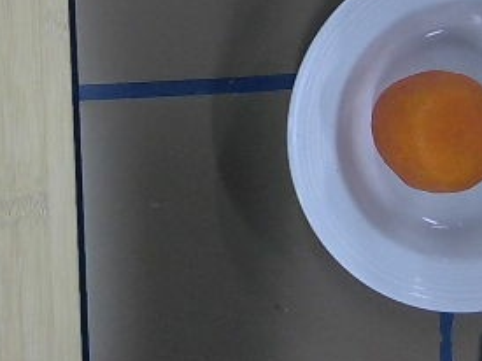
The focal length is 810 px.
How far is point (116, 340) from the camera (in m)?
0.522
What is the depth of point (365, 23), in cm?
48.7
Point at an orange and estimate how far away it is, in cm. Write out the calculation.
Position in the image: (439, 123)
Edges: (439, 70), (439, 191)
Size in pixels = 191 - 70 = 121 px
Physical size ≈ 7.3 cm
Distance = focal length · physical size / size in pixels = 810 · 7.3 / 121 = 48.9 cm
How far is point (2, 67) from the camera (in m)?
0.494
